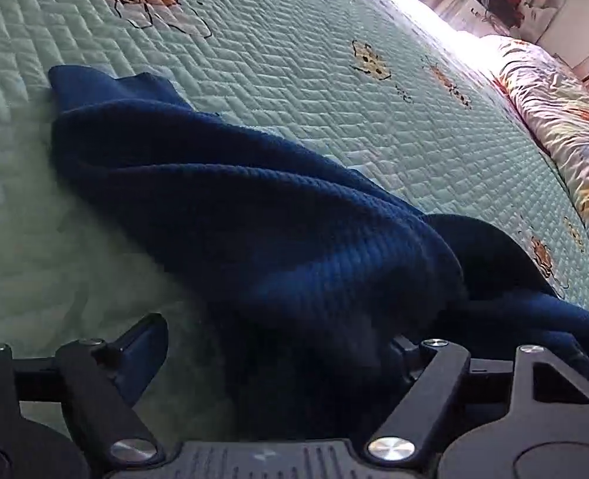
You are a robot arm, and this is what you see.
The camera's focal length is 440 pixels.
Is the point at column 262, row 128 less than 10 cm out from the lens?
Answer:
nope
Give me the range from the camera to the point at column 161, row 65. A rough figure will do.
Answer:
About 27 cm from the camera.
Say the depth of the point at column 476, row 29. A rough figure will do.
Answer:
It's about 199 cm away.
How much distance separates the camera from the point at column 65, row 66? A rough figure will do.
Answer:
About 20 cm from the camera.
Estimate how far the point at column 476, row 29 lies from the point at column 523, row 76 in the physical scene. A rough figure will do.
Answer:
~96 cm
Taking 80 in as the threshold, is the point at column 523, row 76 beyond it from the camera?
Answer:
nope
